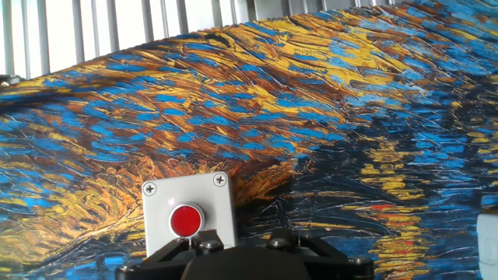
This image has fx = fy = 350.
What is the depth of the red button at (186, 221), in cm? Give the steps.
Physical size ≈ 2.6 cm
Edges: (170, 221), (201, 221)
Size in pixels = 201 − 170 = 31 px
Distance = focal length × physical size / size in pixels = 350 × 2.6 / 31 = 29.4 cm
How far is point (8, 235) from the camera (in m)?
0.371
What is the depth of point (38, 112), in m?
0.387
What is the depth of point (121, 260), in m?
0.369
